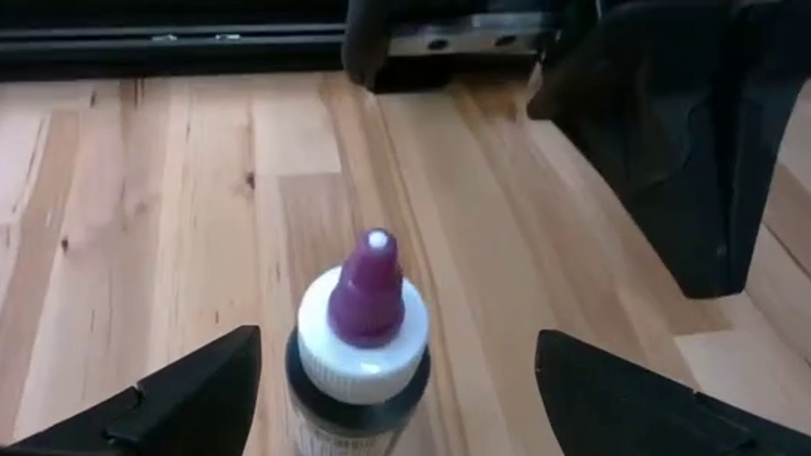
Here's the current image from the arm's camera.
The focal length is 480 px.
How far left or right of the fingertips is the small bottle at (360, 376)? No need to be exact. Tell me briefly.
Estimate: 1 cm to the left.
